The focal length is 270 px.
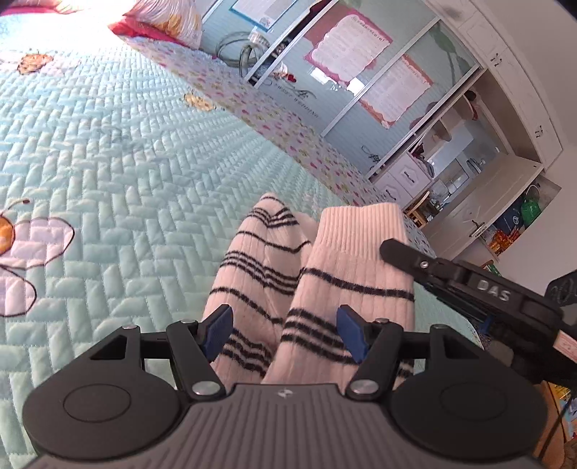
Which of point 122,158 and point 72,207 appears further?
point 122,158

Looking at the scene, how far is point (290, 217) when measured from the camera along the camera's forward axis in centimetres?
33.7

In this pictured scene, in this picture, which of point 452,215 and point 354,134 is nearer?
point 354,134

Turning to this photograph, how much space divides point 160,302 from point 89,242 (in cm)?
7.2

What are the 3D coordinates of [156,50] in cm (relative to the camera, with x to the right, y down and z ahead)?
(-43.9, -66.7, 66.6)

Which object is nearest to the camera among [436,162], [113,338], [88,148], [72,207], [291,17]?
[113,338]

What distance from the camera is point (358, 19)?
4.981ft

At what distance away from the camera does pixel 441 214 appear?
9.651 feet

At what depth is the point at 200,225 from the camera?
263mm

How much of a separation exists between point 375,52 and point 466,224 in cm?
191.3

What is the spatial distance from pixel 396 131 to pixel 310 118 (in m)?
0.743

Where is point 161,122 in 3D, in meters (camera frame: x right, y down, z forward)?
(-0.185, -0.183, 0.345)

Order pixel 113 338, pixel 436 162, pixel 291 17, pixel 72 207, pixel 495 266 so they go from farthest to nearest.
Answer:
pixel 436 162, pixel 495 266, pixel 291 17, pixel 72 207, pixel 113 338

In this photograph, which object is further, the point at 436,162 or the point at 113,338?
the point at 436,162

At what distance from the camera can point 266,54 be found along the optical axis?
70.46 inches

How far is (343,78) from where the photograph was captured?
182.3 centimetres

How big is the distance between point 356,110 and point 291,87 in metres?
0.562

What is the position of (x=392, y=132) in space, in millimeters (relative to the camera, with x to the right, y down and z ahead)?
(917, -949, 2008)

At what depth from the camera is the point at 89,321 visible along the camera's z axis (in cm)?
12.9

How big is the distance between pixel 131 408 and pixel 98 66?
56.2cm

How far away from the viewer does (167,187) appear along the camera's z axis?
266 mm

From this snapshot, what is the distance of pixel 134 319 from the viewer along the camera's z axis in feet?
0.499

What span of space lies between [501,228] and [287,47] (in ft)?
8.617
